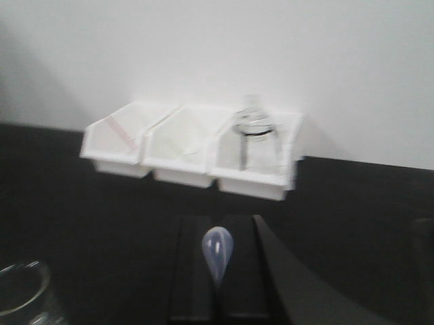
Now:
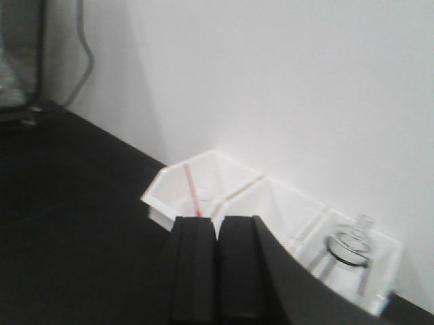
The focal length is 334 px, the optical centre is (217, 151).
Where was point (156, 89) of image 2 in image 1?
[65, 67]
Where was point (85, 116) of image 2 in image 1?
[15, 120]
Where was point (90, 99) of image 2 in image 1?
[13, 102]
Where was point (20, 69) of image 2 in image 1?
out of view
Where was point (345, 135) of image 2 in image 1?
[227, 40]
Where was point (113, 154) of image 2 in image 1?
[50, 140]
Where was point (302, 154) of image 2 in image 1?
[203, 71]
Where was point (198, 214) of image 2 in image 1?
[134, 153]
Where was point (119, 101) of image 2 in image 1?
[38, 92]
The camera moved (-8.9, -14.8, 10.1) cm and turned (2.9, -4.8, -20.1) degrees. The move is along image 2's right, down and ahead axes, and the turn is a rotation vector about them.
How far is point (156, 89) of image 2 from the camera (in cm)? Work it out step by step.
Same point in image 1: (65, 67)
Lens distortion: small
Without the rotation = (65, 67) rotated by (-2.9, 4.8, 20.1) degrees = (132, 47)
Shift in y = 47 − 89 = -42 px
Pixels from centre = 47 − 151 = -104 px
Depth = (focal length × move down − pixels from centre × move ahead) ÷ shift = (334 × (-14.8) − (-104) × 10.1) ÷ (-42) = (-4943.2 − (-1050.4)) ÷ (-42) = -3892.8 ÷ (-42) = 92.7 cm
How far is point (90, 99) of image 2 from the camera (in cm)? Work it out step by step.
Same point in image 1: (13, 102)
Lens distortion: small
Without the rotation = (13, 102) rotated by (-2.9, 4.8, 20.1) degrees = (75, 62)
Shift in y = 62 − 99 = -37 px
Pixels from centre = 62 − 151 = -89 px
Depth = (focal length × move down − pixels from centre × move ahead) ÷ shift = (334 × (-14.8) − (-89) × 10.1) ÷ (-37) = (-4943.2 − (-898.9)) ÷ (-37) = -4044.3 ÷ (-37) = 109.3 cm
